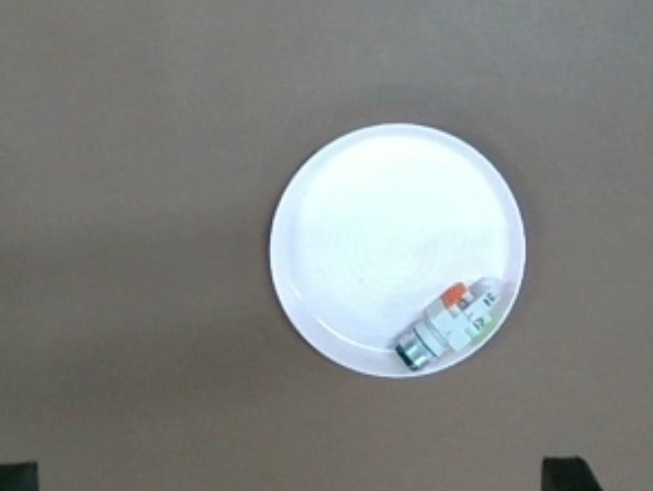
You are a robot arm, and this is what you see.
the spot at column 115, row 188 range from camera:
629mm
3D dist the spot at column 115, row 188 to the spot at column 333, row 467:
265mm
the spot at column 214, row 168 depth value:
625mm
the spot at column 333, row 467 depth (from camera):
660mm
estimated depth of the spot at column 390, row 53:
608mm
